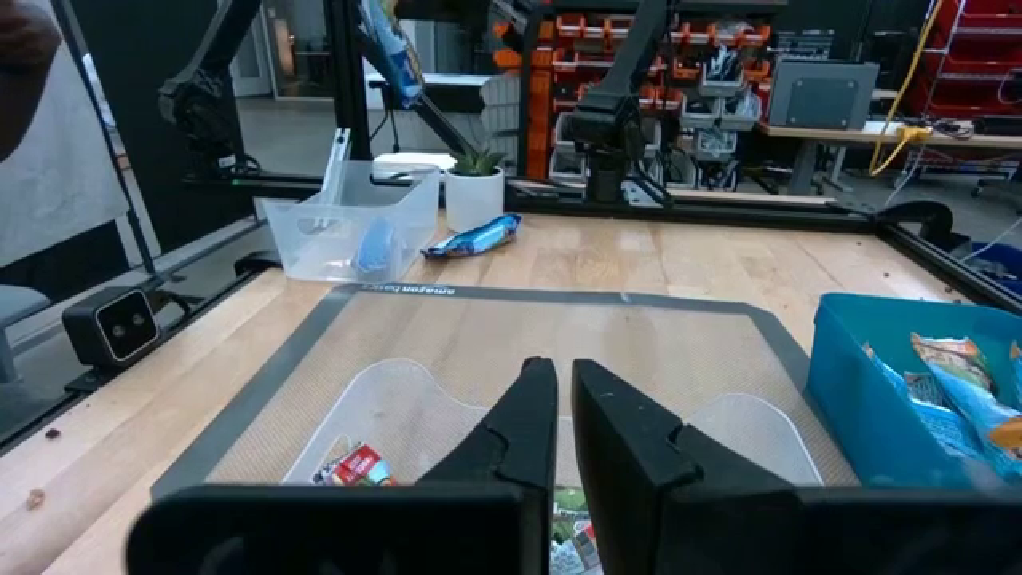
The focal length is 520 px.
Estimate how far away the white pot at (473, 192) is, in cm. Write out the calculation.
True span ≈ 7.4 cm
Opposite edges: (446, 199), (503, 199)
Span in pixels = 503 - 446 = 57 px
Distance = focal length × true span / span in pixels = 520 × 7.4 / 57 = 67.5 cm
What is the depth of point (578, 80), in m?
2.376
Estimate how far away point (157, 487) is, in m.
0.292
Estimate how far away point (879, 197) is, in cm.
320.7
